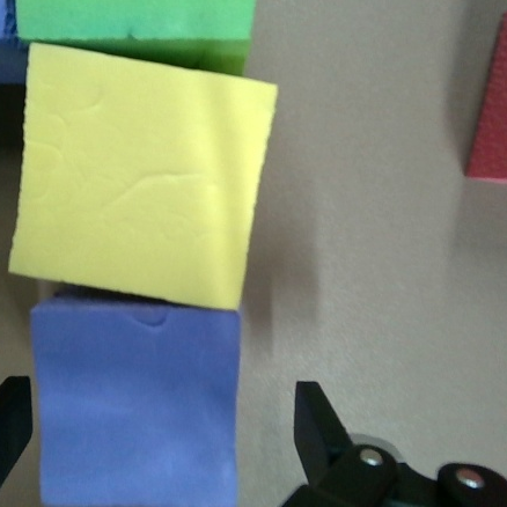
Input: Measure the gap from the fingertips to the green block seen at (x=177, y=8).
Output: 13.0 centimetres.
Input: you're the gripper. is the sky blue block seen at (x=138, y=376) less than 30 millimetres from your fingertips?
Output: No.
